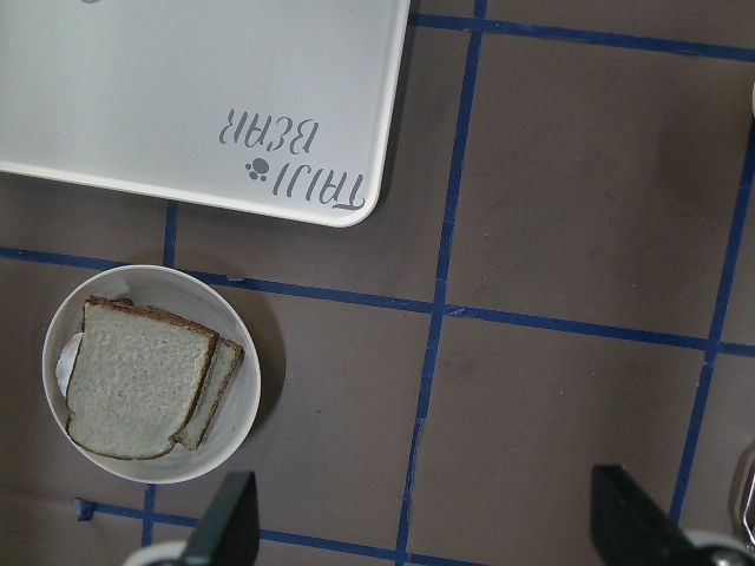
**Question:** How far do I need to slide sideways to line up with the tray @ column 240, row 105?
**Answer:** 13.3 cm left.

**Question:** Up or down in the image to point at the tray @ column 240, row 105?
**Answer:** Up.

**Question:** How much further along its pointing direction must the tool tip go to reach the level of the plate @ column 156, row 285?
**Answer:** Approx. 33.0 cm.

**Question:** Give me the fingertip distance to the bread @ column 143, row 356.
**Answer:** Approx. 37.5 cm.

**Question:** Gripper-frame vertical error to the plate @ column 156, row 285?
**Answer:** 2.5 cm up.

